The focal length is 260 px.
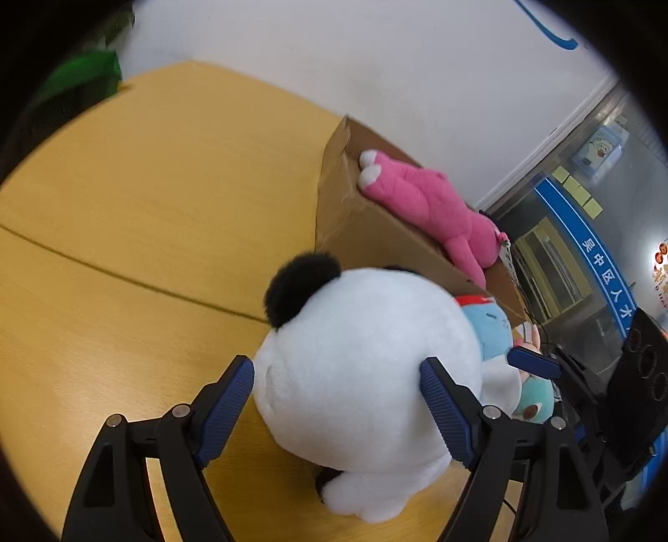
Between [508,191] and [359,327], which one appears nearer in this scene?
[359,327]

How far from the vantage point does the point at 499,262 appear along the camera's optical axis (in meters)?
0.507

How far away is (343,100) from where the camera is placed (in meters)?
0.677

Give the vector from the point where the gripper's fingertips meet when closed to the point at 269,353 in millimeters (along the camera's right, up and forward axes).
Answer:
(-35, -2, 5)

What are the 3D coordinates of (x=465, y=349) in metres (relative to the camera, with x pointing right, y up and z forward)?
(0.074, -0.035, 0.128)

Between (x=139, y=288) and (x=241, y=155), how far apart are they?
245 mm

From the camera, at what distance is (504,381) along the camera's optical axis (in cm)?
22.5

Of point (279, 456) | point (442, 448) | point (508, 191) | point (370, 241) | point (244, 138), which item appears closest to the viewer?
point (442, 448)

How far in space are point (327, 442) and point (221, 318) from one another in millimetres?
126

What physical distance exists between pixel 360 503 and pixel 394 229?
0.228m

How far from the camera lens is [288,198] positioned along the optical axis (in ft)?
1.029

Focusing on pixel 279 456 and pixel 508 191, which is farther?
pixel 508 191

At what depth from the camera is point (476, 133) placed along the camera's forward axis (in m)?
0.745

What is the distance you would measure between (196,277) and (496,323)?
1.017 ft

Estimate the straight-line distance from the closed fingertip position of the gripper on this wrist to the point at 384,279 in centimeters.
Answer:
5.1

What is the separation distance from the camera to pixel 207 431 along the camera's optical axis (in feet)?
0.213

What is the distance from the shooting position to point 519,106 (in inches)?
23.76

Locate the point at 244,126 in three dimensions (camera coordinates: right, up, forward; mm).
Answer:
(-157, 285, 369)

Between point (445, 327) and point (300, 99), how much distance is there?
822mm

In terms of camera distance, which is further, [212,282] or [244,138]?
[244,138]

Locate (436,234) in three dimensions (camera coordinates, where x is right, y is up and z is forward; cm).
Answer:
(19.7, 10.2, 46.1)

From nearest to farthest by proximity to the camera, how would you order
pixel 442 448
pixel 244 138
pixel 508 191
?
pixel 442 448
pixel 244 138
pixel 508 191

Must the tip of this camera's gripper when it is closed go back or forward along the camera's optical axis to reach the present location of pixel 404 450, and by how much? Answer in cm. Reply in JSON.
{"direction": "back", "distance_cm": 2.3}

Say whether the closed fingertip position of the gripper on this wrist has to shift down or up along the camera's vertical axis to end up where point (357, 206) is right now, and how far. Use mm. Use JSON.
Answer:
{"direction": "up", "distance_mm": 108}

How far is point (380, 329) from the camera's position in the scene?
122 mm

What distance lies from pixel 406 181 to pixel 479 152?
69.7cm

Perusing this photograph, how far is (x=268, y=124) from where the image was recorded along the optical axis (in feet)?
1.363
